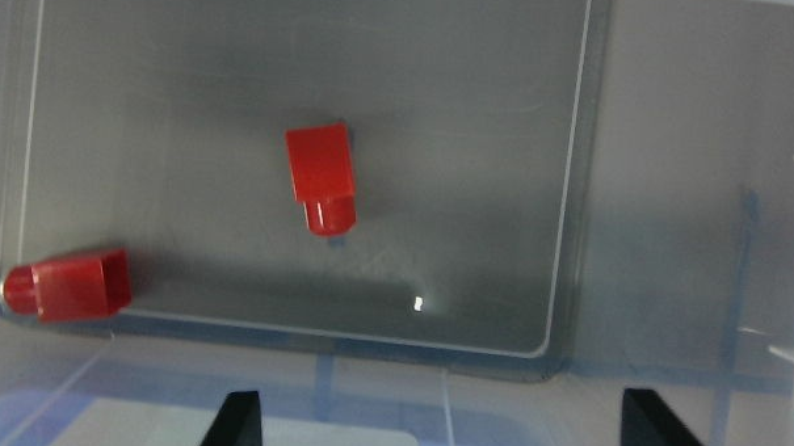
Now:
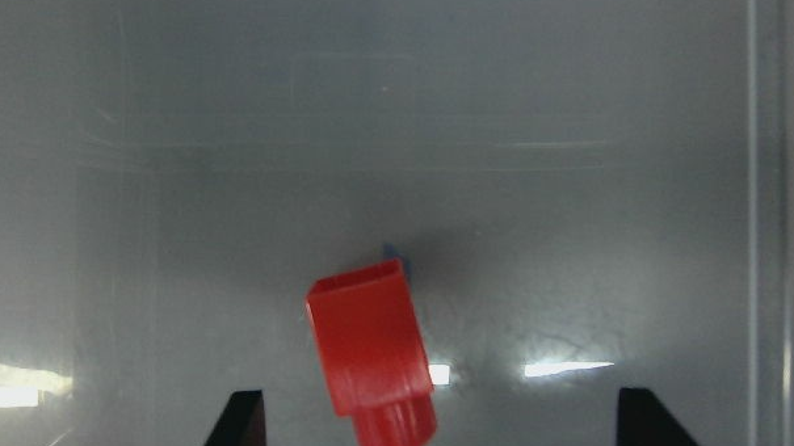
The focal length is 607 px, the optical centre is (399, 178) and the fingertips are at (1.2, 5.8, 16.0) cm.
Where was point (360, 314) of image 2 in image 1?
[317, 144]
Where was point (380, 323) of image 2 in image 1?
[328, 151]
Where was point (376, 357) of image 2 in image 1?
[323, 170]
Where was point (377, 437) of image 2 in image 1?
[319, 218]
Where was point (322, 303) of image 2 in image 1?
[295, 136]
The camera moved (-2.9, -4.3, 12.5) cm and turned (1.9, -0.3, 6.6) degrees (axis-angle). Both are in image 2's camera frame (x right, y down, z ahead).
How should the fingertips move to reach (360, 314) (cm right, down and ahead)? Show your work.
Match in image 1: (317, 144)
Lens distortion: small
With the camera's turn undone = (317, 144) rotated by (-1.9, 0.3, -6.6) degrees = (318, 174)
Parallax in y = 174 - 314 = -140 px
Pixels from centre = 174 - 178 = -4 px
Depth = (focal length · move down - pixels from centre · move ahead) / parallax = (607 · (-4.3) - (-4) · 12.5) / (-140) = (-2610.1 - (-50)) / (-140) = -2560.1 / (-140) = 18.3 cm
Right of the camera = (x - centre x) · depth / focal length = (360 - 399) · 18.3 / 607 = -1.2 cm
Down from the camera = (y - centre y) · depth / focal length = (314 - 178) · 18.3 / 607 = 4.1 cm
Offset = (right, down, depth) - fingertips = (-1.2, 4.1, 18.3) - (1.2, 5.8, 16.0) = (-2.4, -1.7, 2.3) cm
If I closed now, would that point be between the fingertips? no
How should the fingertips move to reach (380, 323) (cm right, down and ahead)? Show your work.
Match in image 1: (328, 151)
Lens distortion: small
With the camera's turn undone = (328, 151) rotated by (-1.9, 0.3, -6.6) degrees = (330, 179)
Parallax in y = 179 - 323 = -144 px
Pixels from centre = 179 - 178 = 1 px
Depth = (focal length · move down - pixels from centre · move ahead) / parallax = (607 · (-4.3) - 1 · 12.5) / (-144) = (-2610.1 - 12.5) / (-144) = -2622.6 / (-144) = 18.2 cm
Right of the camera = (x - centre x) · depth / focal length = (380 - 399) · 18.2 / 607 = -0.6 cm
Down from the camera = (y - centre y) · depth / focal length = (323 - 178) · 18.2 / 607 = 4.3 cm
Offset = (right, down, depth) - fingertips = (-0.6, 4.3, 18.2) - (1.2, 5.8, 16.0) = (-1.8, -1.5, 2.2) cm
If I closed now, would that point be between the fingertips? no
